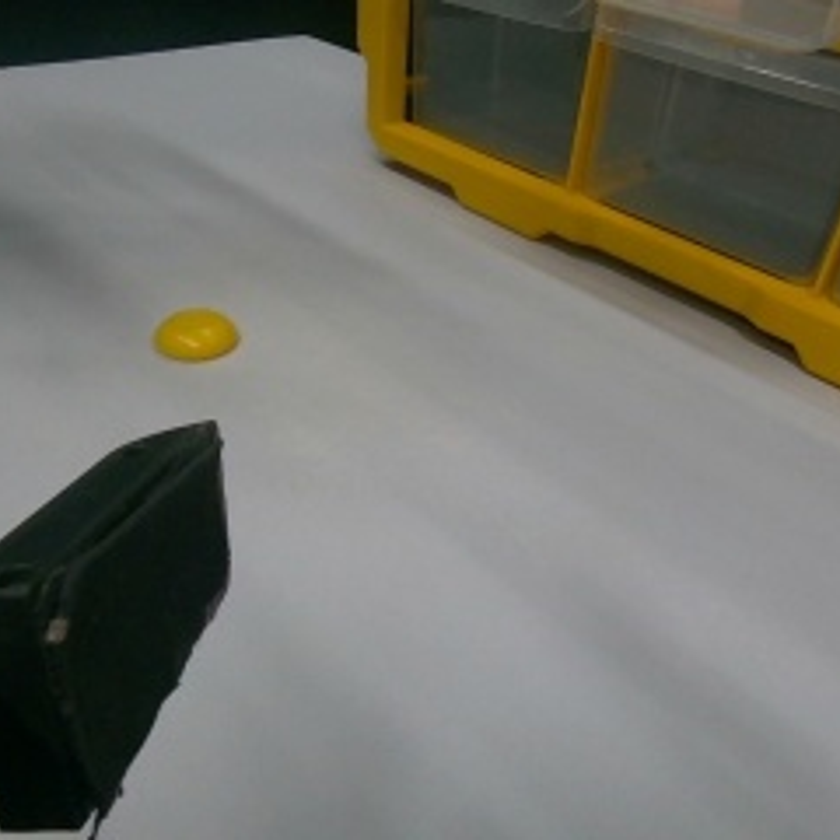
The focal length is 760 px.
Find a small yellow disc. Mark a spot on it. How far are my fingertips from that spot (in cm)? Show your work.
Where the fingertips would meet: pixel (531, 463), depth ≈ 11.2 cm
Small yellow disc: pixel (197, 334), depth ≈ 26.7 cm
Forward = object depth − fingertip depth = 26.7 − 11.2 = 15.5 cm
Right of the fingertips ≈ -10.5 cm
Down from the fingertips ≈ -3.6 cm
Distance = √(forward² + right² + down²) = √(15.5² + (-10.5)² + (-3.6)²) = 19.1 cm
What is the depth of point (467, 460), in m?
0.236
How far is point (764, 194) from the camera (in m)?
0.293
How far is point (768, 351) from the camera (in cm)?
30.5
